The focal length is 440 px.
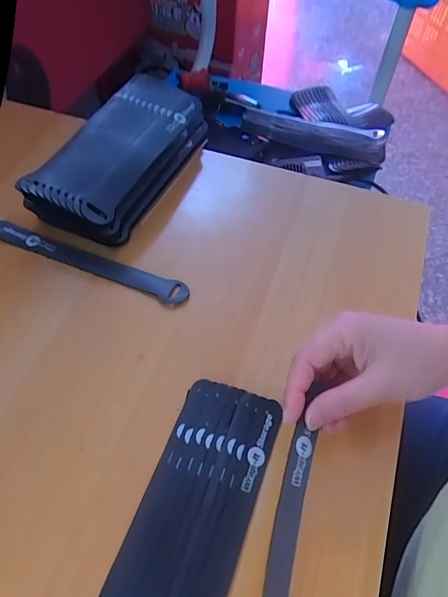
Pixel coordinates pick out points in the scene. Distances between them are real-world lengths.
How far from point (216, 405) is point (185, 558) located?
10.0 centimetres

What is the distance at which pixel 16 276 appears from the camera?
16.43 inches

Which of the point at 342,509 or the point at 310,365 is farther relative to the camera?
the point at 342,509

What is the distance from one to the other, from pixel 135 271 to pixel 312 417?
8.60 inches

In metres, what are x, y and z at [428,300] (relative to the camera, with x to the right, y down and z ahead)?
(0.468, 0.004, 1.017)

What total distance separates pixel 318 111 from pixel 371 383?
61.5cm

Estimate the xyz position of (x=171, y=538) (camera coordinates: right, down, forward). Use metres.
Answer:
(-0.034, 0.156, 0.288)

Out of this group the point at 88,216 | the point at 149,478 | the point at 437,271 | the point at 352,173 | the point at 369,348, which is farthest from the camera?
the point at 437,271

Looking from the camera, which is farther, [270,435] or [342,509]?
[342,509]

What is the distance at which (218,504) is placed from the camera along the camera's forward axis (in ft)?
0.973

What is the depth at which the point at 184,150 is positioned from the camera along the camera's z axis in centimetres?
52.5

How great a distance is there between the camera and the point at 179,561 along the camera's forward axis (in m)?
0.281

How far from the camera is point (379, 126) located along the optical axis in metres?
0.694

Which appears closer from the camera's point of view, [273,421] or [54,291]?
[273,421]

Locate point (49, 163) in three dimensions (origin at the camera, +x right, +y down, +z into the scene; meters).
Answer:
(-0.168, -0.130, 0.428)

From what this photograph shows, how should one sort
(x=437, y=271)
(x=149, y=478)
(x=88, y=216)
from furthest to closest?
(x=437, y=271) > (x=88, y=216) > (x=149, y=478)

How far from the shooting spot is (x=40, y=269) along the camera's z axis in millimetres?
422

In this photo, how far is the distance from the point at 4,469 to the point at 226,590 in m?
0.175

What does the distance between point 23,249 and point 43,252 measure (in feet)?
0.070

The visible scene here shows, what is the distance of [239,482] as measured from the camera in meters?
0.302

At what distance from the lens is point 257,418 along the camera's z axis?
0.327 meters

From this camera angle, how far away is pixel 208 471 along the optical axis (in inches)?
12.02

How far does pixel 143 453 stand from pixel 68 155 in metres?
0.293
